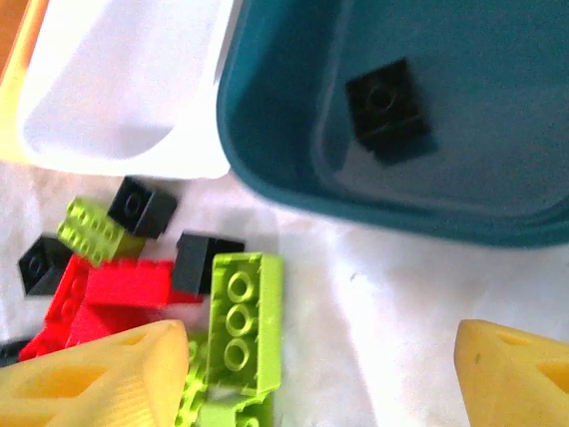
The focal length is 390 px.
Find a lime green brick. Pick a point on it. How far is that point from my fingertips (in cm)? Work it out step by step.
Where the fingertips would meet: pixel (322, 340), depth: about 9.3 cm
Lime green brick: pixel (245, 326), depth: about 18.8 cm
Ahead = object depth - fingertip depth = 18.8 - 9.3 = 9.5 cm
Right of the fingertips: about -3.6 cm
Down from the fingertips: about 2.9 cm
Total distance = sqrt(ahead^2 + right^2 + down^2) = sqrt(9.5^2 + (-3.6)^2 + 2.9^2) = 10.6 cm
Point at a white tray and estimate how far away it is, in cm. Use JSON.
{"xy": [121, 88], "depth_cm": 29.8}
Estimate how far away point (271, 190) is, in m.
0.146
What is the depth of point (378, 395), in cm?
17.5
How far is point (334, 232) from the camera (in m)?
0.203
